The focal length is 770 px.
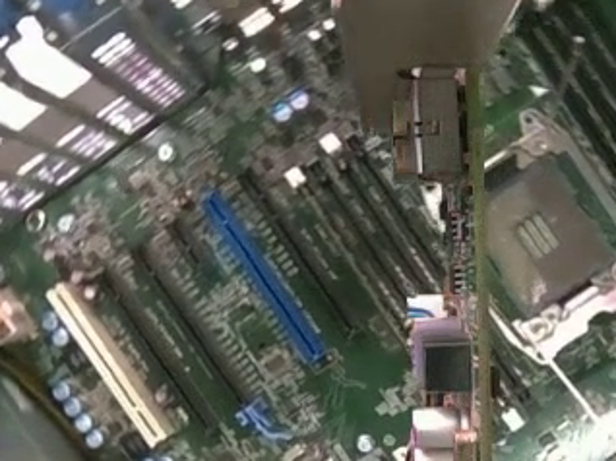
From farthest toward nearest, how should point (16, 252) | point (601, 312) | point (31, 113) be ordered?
point (16, 252) → point (601, 312) → point (31, 113)

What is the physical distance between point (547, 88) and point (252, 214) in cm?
14.8

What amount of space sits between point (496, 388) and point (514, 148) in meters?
0.111

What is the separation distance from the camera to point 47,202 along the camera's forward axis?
38.0 centimetres

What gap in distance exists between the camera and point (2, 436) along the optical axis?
1.077ft

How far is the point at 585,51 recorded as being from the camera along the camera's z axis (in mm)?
349

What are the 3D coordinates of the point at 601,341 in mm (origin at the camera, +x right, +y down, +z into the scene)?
(136, 51, 339)

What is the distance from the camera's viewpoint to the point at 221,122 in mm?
371

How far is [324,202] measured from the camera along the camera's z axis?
1.180 feet

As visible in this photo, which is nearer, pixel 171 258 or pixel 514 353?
pixel 514 353

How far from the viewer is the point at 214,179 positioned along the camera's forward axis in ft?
1.212

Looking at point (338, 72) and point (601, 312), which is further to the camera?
point (338, 72)

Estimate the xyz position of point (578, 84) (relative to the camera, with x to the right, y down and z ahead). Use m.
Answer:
(0.125, -0.067, 0.350)

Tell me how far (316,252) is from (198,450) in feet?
0.359

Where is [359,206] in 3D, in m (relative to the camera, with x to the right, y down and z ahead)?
(0.024, -0.011, 0.357)

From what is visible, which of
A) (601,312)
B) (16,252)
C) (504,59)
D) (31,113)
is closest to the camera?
(31,113)

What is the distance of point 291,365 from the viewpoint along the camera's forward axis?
35.8 cm

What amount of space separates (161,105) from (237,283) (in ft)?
0.284

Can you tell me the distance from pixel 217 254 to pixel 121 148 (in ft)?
0.221

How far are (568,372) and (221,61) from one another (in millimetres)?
216

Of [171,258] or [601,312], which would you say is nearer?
[601,312]

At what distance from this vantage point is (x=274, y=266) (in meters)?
0.362

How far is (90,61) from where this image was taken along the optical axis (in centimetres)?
28.5
